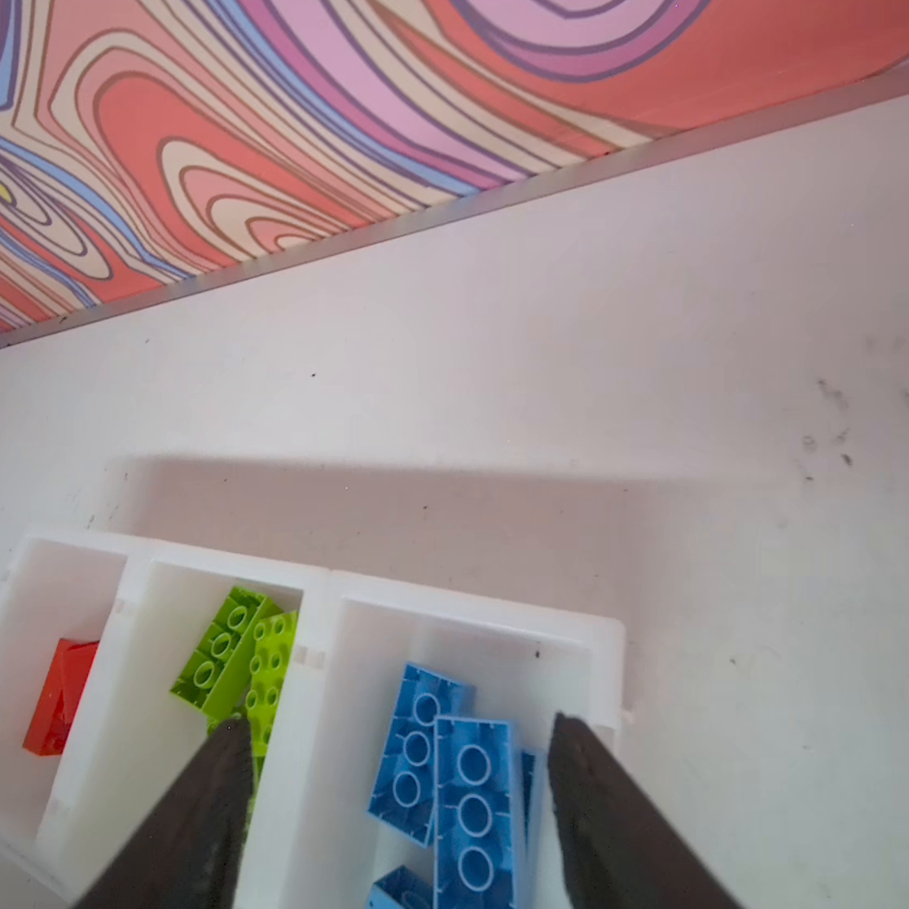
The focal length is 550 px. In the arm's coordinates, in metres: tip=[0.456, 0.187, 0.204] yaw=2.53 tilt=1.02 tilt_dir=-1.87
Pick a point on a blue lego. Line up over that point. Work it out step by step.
Blue lego: pixel (431, 695)
Spot straight below the gripper: (576, 739)
Gap right in the image ≈ -0.059 m
Gap up in the image ≈ 0.017 m
Image right, in the arm's axes = (cos(yaw), sin(yaw)) = (cos(2.53), sin(2.53)) = (-0.819, 0.574)
Image up, in the arm's axes = (-sin(yaw), cos(yaw)) = (-0.574, -0.819)
Move = gap right × image right + gap up × image up = -0.059 × (-0.819, 0.574) + 0.017 × (-0.574, -0.819) = (0.039, -0.048) m
Goal = tip + move = (0.456, 0.187) + (0.039, -0.048) = (0.495, 0.139) m
Length of the move = √(0.039² + (-0.048)²) = 0.062 m
Already lined up (within 0.02 m)? 0.062 ≥ 0.02, so no
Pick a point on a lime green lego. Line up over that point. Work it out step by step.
Lime green lego: pixel (213, 678)
Spot straight below the gripper: (576, 739)
Gap right in the image ≈ -0.181 m
Gap up in the image ≈ 0.030 m
Image right, in the arm's axes = (cos(yaw), sin(yaw)) = (cos(2.53), sin(2.53)) = (-0.819, 0.574)
Image up, in the arm's axes = (-sin(yaw), cos(yaw)) = (-0.574, -0.819)
Move = gap right × image right + gap up × image up = -0.181 × (-0.819, 0.574) + 0.030 × (-0.574, -0.819) = (0.131, -0.128) m
Goal = tip + move = (0.456, 0.187) + (0.131, -0.128) = (0.587, 0.059) m
Length of the move = √(0.131² + (-0.128)²) = 0.183 m
Already lined up (within 0.02 m)? 0.183 ≥ 0.02, so no
